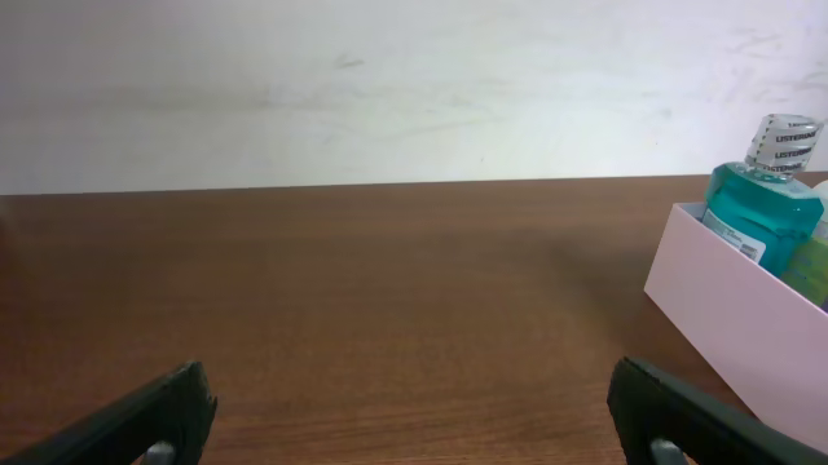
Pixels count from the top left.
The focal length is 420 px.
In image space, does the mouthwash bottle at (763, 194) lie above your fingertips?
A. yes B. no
A.
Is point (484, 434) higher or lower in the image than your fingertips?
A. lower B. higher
A.
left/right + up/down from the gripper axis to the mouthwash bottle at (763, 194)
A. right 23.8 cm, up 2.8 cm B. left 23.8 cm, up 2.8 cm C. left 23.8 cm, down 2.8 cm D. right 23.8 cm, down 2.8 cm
D.
